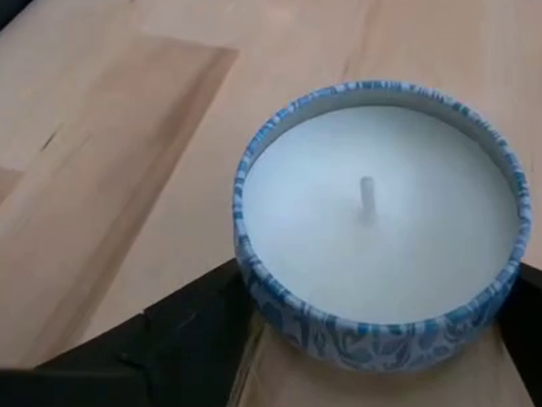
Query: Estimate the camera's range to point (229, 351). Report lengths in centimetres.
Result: Close to 9.1 cm.
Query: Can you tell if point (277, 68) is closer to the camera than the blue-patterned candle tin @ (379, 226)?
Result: No.
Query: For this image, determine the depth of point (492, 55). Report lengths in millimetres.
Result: It's about 144 mm away.
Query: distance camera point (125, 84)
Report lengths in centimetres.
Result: 15.6 cm from the camera.
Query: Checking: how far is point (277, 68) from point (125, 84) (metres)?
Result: My estimate is 0.052 m.
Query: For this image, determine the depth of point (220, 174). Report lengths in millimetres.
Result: 132 mm or so.
